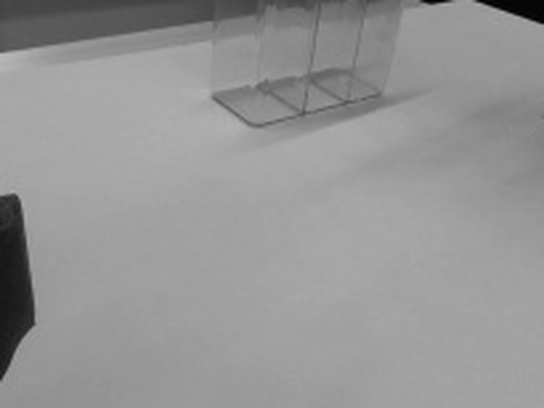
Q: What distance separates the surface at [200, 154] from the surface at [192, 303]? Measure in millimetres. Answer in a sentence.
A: The distance is about 124mm.
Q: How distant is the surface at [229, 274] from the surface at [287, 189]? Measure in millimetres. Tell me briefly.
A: About 79mm, straight-line.
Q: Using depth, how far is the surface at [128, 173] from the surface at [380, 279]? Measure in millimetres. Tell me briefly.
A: Around 150mm, point to point.
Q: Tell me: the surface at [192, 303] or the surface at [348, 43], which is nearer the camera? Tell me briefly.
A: Going with the surface at [192, 303].
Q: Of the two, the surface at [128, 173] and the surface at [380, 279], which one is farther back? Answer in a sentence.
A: The surface at [128, 173] is deeper.
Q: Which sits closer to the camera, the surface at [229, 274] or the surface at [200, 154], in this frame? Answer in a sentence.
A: The surface at [229, 274] is closer to the camera.
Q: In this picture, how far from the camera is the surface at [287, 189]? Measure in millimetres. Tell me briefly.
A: Looks like 325mm.
